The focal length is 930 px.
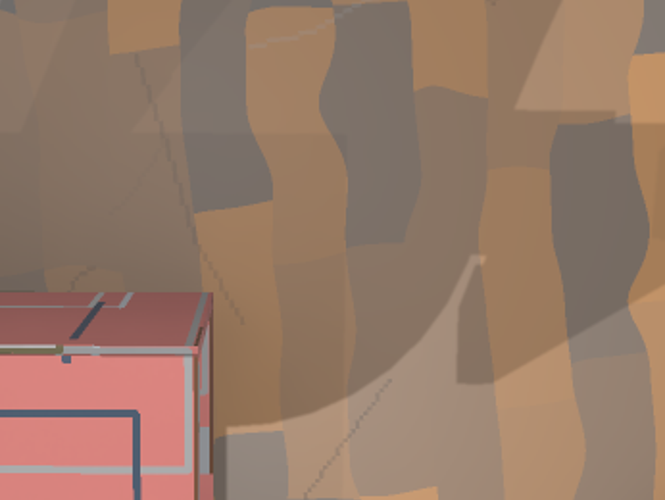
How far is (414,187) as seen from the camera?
13.9cm

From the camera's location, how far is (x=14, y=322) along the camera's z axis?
12.1 centimetres

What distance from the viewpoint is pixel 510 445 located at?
0.483 ft

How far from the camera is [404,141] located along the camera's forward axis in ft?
0.451

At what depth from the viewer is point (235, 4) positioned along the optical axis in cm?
13.2
